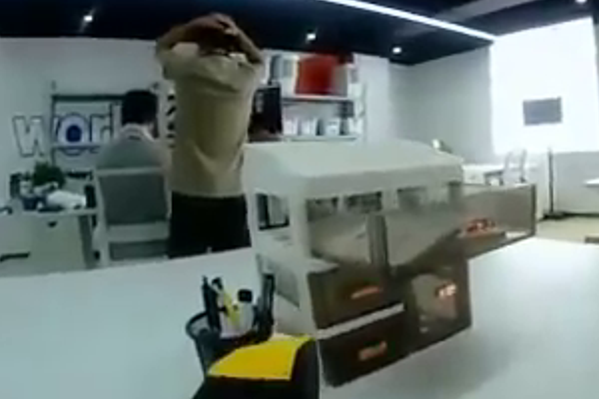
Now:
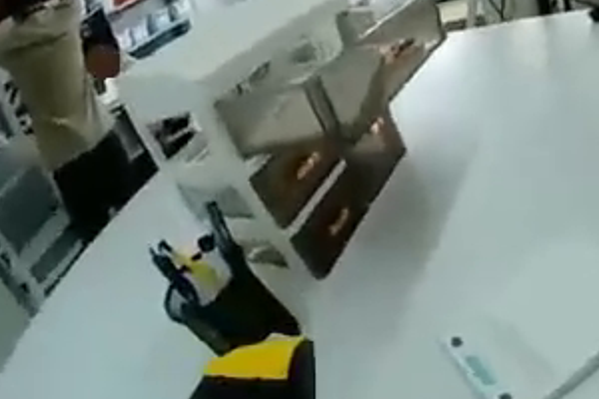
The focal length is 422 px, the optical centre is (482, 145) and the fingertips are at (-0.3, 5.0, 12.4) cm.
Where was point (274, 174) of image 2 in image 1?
[332, 283]
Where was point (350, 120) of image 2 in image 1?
[399, 264]
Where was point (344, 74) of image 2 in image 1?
[414, 226]
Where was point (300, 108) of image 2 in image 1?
[365, 234]
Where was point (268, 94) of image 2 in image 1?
[359, 219]
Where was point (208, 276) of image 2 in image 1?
[234, 319]
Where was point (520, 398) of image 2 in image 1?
out of view
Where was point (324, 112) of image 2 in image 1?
[378, 247]
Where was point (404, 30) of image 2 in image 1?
[490, 212]
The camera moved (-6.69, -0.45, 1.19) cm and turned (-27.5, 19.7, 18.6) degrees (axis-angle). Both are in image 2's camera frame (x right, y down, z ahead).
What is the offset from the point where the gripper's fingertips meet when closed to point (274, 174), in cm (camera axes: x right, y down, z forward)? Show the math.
Same point in image 1: (332, 283)
Lens distortion: too large to triangulate
Depth by eye ≈ 32.2 cm
Right of the camera ≈ -17.4 cm
Down from the camera ≈ 2.4 cm
From the fingertips = (right, down, depth) − fingertips = (-17.4, 2.4, 32.2) − (-0.3, 5.0, 12.4) = (-17.1, -2.6, 19.8) cm
Between the fingers? no
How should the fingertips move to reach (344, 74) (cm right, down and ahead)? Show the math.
Same point in image 1: (414, 226)
Lens distortion: small
With the camera's turn undone = (414, 226) rotated by (27.5, -19.7, -18.6) degrees = (247, 65)
Parallax in x = 247 − 344 = -97 px
Pixels from centre = 247 − 482 = -235 px
Depth = (focal length × move right − pixels from centre × move ahead) / parallax = (422 × (-6.69) − (-235) × 1.19) / (-97) = (-2823.18 − (-279.65)) / (-97) = -2543.53 / (-97) = 26.2 cm
Right of the camera ≈ -9.0 cm
Down from the camera ≈ -4.6 cm
From the fingertips = (right, down, depth) − fingertips = (-9.0, -4.6, 26.2) − (-0.3, 5.0, 12.4) = (-8.7, -9.6, 13.8) cm
Between the fingers? no
